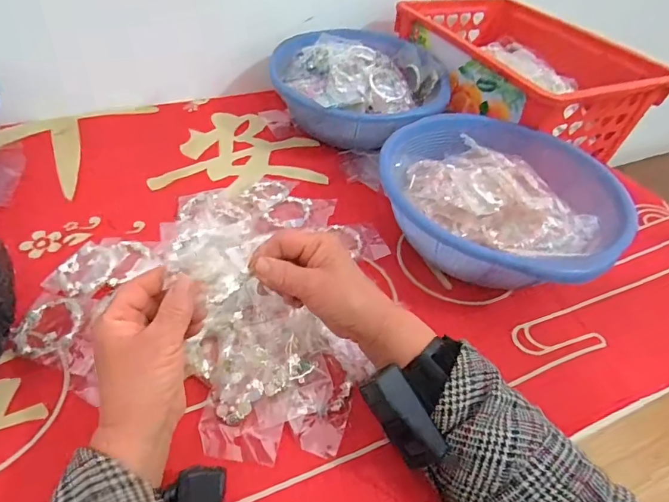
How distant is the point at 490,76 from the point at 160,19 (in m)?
0.601

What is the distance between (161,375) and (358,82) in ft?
1.561

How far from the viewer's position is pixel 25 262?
0.440m

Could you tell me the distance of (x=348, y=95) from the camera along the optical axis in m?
0.579

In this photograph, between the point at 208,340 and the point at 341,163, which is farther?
the point at 341,163

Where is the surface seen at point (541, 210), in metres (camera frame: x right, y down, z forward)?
(0.205, -0.040, 0.438)

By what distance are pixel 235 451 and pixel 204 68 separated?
764mm

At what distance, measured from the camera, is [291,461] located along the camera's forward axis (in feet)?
1.094

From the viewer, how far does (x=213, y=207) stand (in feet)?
1.624

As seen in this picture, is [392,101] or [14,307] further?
[392,101]

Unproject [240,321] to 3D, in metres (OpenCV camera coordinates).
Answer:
(-0.089, 0.067, 0.399)

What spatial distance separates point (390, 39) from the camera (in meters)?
0.705

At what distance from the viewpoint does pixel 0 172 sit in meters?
0.518

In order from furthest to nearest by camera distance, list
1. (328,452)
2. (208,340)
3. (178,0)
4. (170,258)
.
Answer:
1. (178,0)
2. (208,340)
3. (328,452)
4. (170,258)

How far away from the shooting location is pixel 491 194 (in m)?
0.469

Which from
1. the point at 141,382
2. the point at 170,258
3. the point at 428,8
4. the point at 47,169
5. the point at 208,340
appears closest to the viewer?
the point at 141,382

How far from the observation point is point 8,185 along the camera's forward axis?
0.510 meters

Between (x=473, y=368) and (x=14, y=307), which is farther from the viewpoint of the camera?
(x=14, y=307)

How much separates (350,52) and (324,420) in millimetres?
518

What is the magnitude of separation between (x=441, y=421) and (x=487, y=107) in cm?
46.5

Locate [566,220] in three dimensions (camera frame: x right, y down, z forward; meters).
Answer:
(0.244, -0.032, 0.468)

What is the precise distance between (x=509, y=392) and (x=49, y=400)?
366mm

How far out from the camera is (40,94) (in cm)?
68.6
